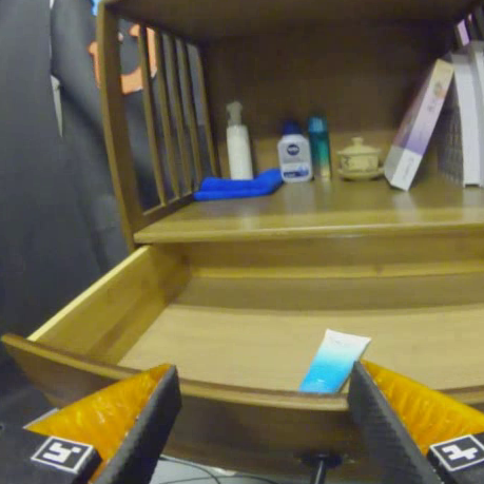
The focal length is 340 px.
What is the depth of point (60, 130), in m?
1.030
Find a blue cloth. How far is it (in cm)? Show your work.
Location: (219, 189)
Edge pixels: (196, 191), (280, 180)
Apparent span = √((280 − 196)² + (191 − 180)²) = 85 px
True span ≈ 14.7 cm
Distance from the camera = focal length × true span / apparent span = 340 × 14.7 / 85 = 58.8 cm
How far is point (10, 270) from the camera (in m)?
0.856
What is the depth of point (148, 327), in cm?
38.9
